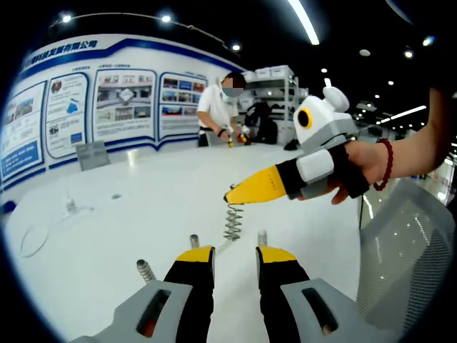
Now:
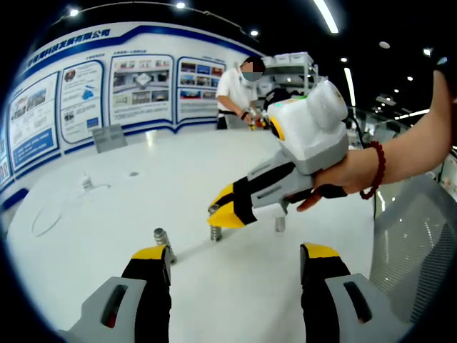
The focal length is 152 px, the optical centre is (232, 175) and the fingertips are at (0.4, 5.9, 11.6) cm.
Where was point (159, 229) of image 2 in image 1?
[141, 260]
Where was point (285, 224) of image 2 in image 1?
[267, 236]
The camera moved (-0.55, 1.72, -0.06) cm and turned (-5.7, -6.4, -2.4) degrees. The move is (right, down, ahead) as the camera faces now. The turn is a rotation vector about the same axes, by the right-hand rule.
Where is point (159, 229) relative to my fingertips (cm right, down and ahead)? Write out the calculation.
Same point in image 1: (141, 260)
Lens distortion: too large to triangulate
Estimated depth ~ 14.8 cm
Right of the camera ~ -8.2 cm
Down from the camera ~ 6.0 cm
Offset = (right, down, depth) - fingertips = (-8.2, 6.0, 14.8) - (0.4, 5.9, 11.6) = (-8.6, 0.1, 3.2) cm
Between the fingers? no
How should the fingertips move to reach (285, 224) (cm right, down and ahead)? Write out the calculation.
Same point in image 1: (267, 236)
Lens distortion: small
Without the rotation = (267, 236) rotated by (5.7, 6.4, 2.4) degrees = (282, 222)
Disparity in x = 282 - 285 = -3 px, too small to triangulate
Estimated depth ~ 24.3 cm
Right of the camera ~ 9.2 cm
Down from the camera ~ 8.6 cm
Offset = (right, down, depth) - fingertips = (9.2, 8.6, 24.3) - (0.4, 5.9, 11.6) = (8.8, 2.7, 12.7) cm
Between the fingers? no
